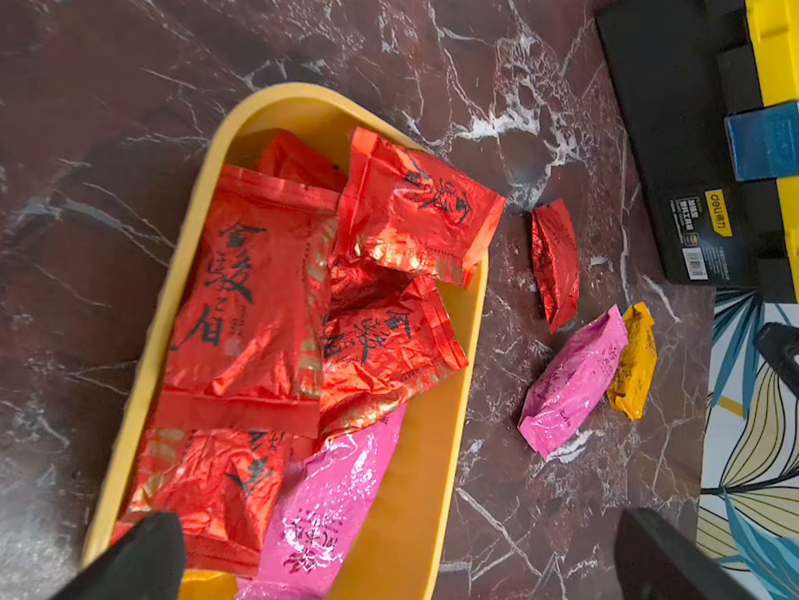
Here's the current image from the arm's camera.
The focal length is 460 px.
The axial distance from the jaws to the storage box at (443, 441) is 123 millimetres.
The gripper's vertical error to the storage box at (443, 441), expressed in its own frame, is 106 millimetres down.
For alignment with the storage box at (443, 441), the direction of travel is right.
